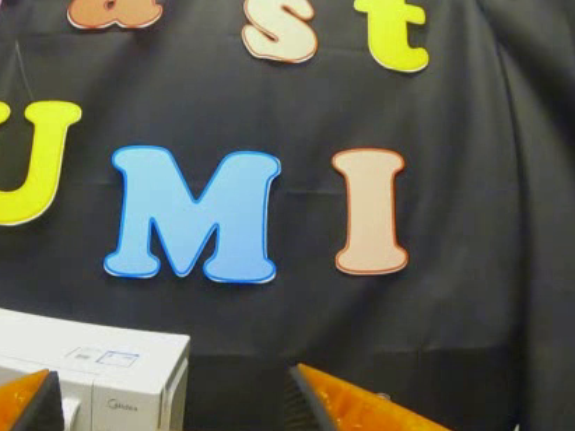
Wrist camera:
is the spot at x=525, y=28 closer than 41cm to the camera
No
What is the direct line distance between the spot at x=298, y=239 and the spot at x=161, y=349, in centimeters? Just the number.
39.5
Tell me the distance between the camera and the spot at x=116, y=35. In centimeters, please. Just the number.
90.9
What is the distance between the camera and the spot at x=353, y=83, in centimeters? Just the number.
97.8
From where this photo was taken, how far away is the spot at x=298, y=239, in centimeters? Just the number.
90.1
